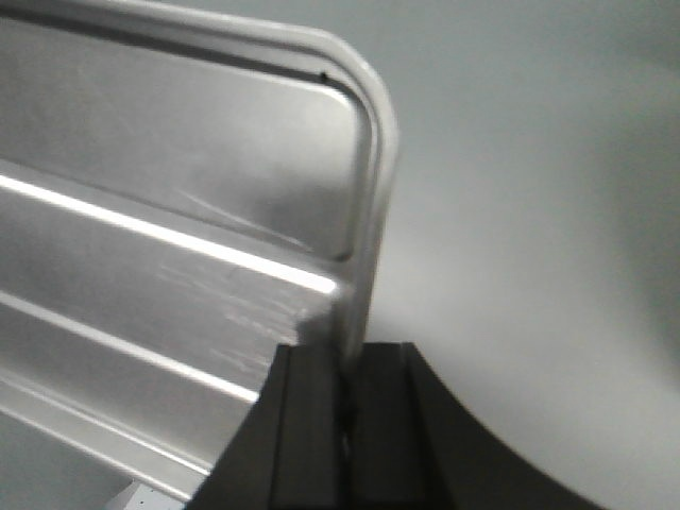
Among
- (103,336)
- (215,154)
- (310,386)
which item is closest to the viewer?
(310,386)

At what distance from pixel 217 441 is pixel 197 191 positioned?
0.244 ft

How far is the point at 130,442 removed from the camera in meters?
0.160

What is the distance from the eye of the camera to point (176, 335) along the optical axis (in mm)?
143

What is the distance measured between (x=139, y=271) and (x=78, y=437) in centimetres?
6.5

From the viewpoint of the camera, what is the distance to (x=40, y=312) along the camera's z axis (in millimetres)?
158

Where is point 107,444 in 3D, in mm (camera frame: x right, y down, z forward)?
(-71, 64, 161)

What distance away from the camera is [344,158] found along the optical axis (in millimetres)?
114

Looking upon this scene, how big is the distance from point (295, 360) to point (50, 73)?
0.311ft

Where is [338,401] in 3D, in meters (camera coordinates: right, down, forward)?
(0.000, 0.030, 0.095)

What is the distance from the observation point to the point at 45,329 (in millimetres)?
159

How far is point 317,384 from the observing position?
0.096 m

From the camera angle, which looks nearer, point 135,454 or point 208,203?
point 208,203

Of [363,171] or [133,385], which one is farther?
[133,385]

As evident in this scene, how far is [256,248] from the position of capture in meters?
0.127

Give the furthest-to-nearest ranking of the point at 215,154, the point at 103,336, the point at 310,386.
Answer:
the point at 103,336 > the point at 215,154 > the point at 310,386

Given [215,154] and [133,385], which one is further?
[133,385]

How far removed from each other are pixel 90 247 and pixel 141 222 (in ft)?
0.061

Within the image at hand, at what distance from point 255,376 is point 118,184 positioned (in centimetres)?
6.2

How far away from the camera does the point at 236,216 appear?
0.415ft

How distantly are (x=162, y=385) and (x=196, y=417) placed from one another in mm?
13

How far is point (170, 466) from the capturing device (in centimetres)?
15.7

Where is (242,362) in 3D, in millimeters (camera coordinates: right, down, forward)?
(-26, 34, 141)
